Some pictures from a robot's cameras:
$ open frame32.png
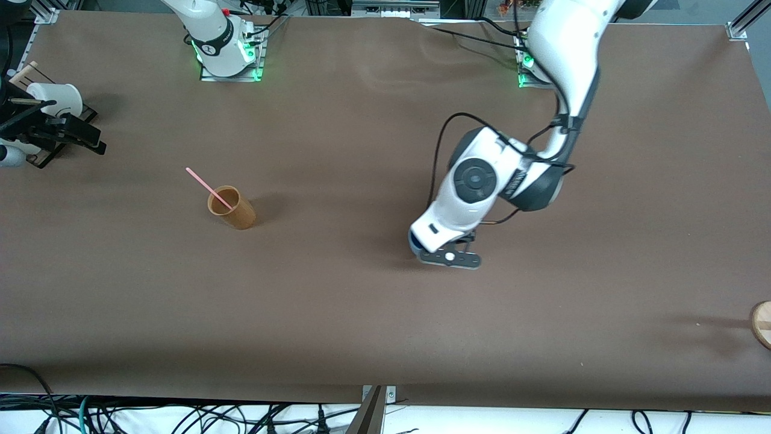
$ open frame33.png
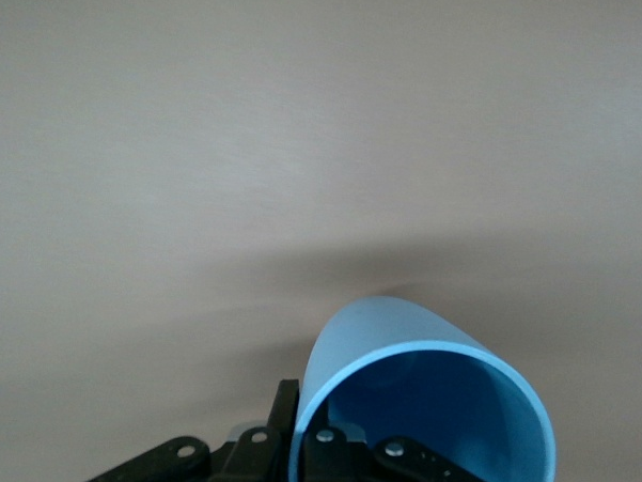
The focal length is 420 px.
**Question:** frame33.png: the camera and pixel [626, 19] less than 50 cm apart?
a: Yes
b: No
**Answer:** a

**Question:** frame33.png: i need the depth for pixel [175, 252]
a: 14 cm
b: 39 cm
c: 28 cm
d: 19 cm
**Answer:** c

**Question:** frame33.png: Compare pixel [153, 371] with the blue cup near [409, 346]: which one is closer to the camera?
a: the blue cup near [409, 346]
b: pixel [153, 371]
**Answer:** a

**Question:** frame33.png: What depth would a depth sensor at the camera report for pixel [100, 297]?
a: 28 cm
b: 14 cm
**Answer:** a

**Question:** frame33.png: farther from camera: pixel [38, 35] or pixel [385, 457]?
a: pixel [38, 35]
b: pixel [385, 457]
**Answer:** a

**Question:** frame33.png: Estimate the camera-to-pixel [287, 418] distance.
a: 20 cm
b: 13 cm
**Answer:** b

